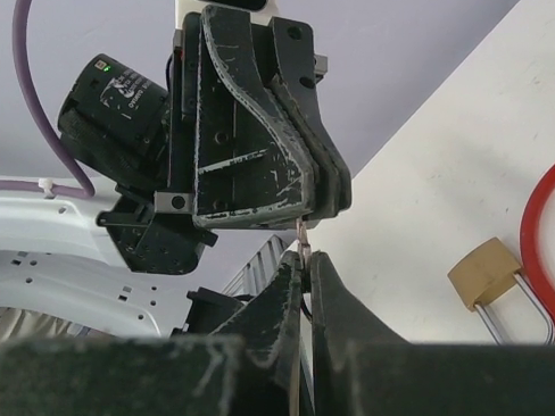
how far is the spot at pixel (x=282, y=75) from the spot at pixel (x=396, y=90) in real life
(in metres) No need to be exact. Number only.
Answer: 0.59
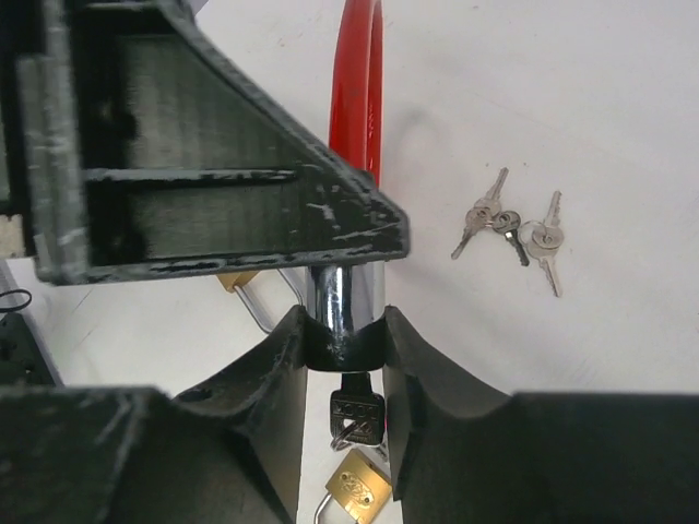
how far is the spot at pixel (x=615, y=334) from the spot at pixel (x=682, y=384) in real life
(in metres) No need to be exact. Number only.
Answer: 0.04
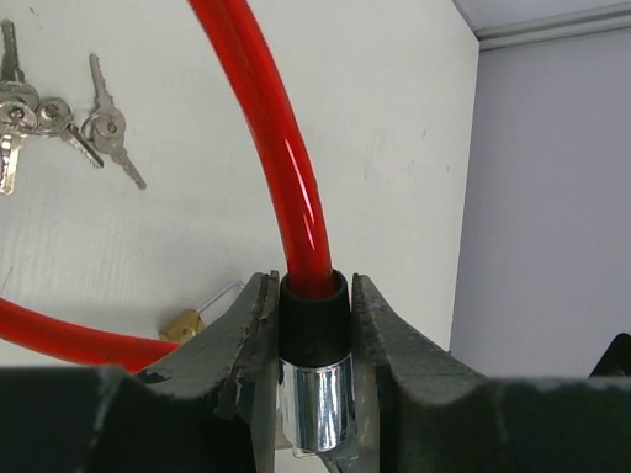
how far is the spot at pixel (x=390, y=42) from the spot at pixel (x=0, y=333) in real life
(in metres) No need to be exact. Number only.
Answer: 0.47
